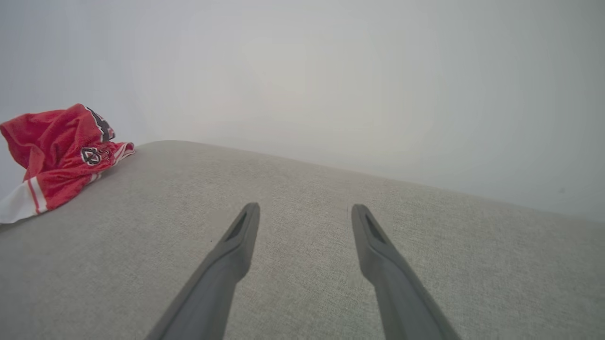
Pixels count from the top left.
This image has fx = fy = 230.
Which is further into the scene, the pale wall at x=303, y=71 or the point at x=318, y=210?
pale wall at x=303, y=71
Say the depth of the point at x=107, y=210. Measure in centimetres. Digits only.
31
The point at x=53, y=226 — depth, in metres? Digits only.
0.30
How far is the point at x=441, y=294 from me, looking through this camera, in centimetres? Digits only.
18
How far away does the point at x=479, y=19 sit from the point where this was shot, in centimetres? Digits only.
32
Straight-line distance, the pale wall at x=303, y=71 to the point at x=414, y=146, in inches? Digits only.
10
